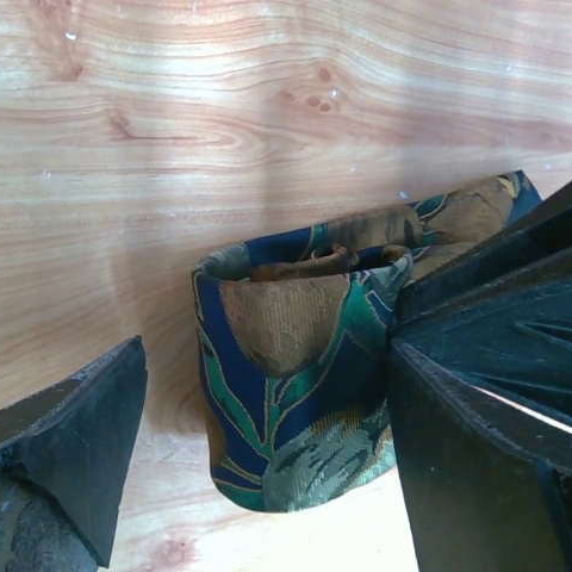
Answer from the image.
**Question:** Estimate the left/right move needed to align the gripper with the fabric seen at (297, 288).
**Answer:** Right: 0.8 centimeters

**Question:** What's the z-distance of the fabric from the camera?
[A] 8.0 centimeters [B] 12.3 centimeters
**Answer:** B

